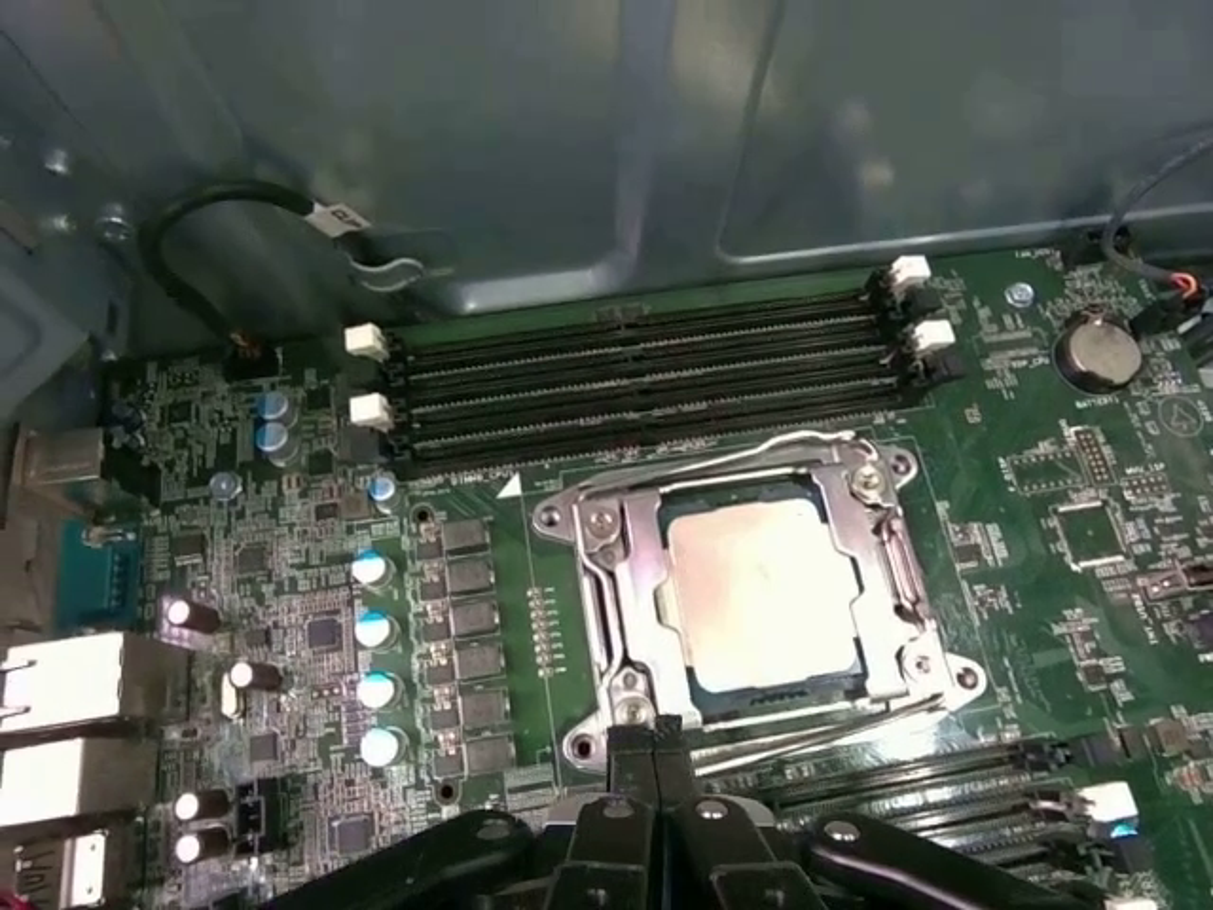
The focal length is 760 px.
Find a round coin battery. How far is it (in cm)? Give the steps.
Location: (1096, 347)
Edge pixels: (1067, 322), (1127, 382)
Span in the image = √((1127 − 1067)² + (382 − 322)²) = 85 px
Real span ≈ 2.3 cm
Depth = focal length × real span / span in the image = 760 × 2.3 / 85 = 20.6 cm
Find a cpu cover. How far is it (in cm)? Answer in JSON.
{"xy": [635, 581], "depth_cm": 18.2}
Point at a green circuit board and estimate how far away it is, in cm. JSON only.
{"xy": [285, 569], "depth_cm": 18.7}
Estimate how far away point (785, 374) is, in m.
0.207
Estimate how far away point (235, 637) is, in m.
0.180
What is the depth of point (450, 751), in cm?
17.2
